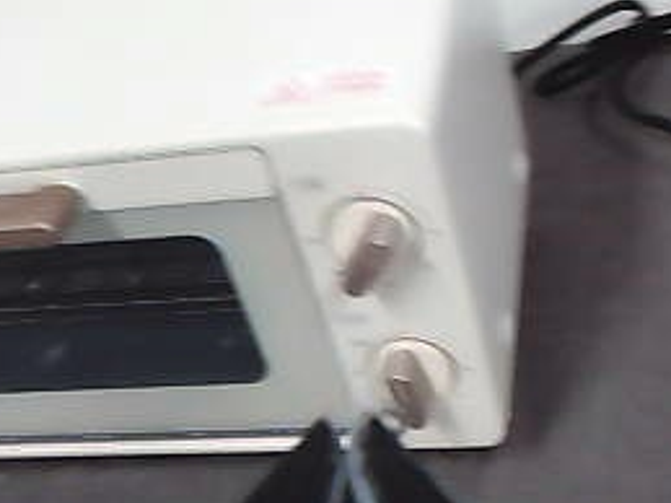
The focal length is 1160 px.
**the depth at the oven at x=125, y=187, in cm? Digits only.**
45.5

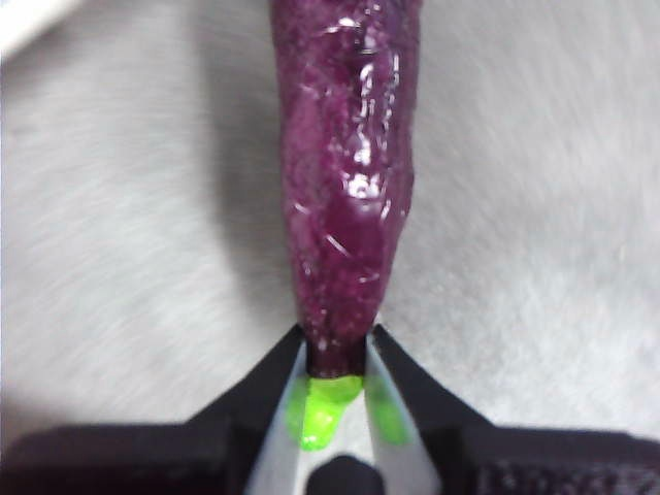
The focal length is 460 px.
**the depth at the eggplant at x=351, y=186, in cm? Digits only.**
10.2

